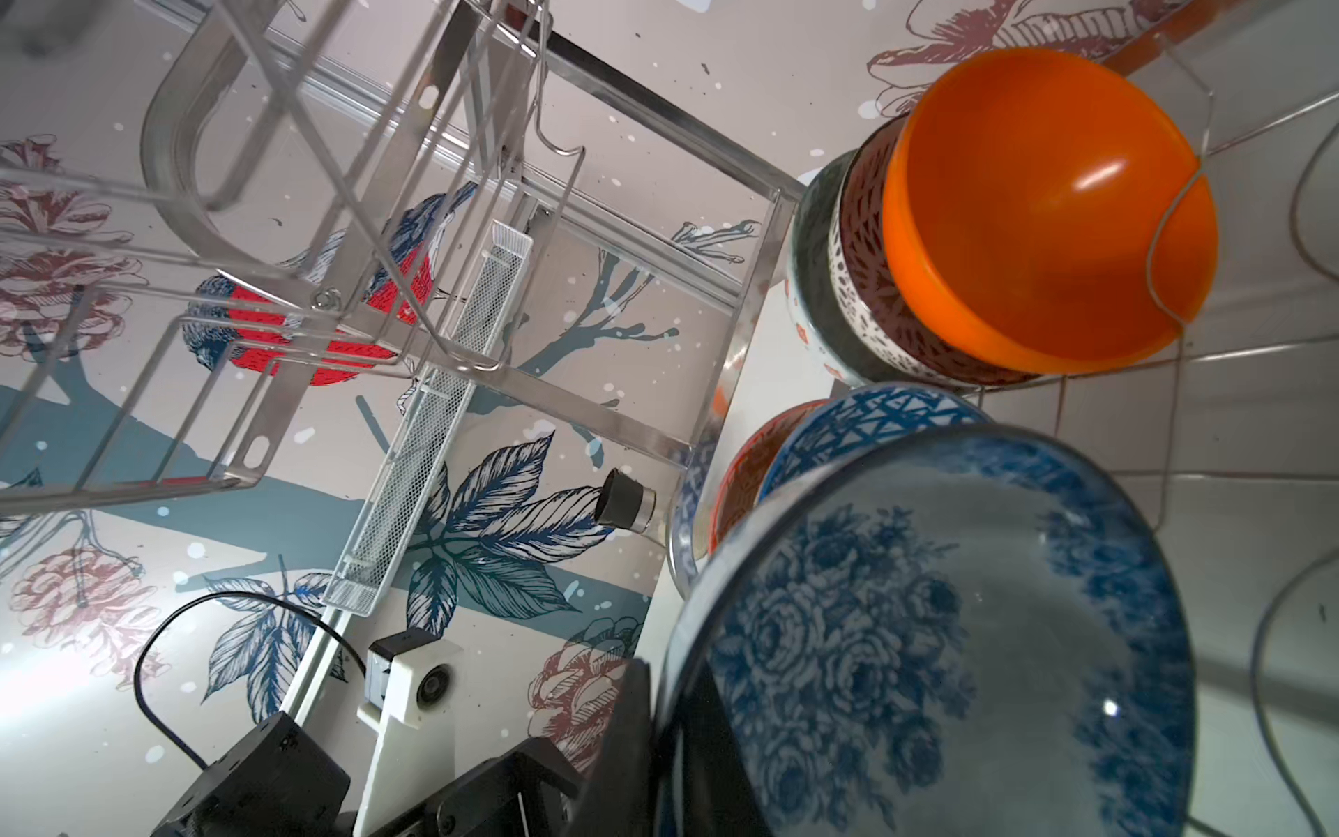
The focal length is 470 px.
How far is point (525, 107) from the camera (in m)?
0.56
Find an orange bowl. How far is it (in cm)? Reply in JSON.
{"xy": [1039, 169], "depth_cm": 18.2}
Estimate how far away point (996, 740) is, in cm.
12.1
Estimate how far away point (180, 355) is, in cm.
56.4
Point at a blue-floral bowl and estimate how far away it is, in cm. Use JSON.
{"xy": [932, 626], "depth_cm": 12.8}
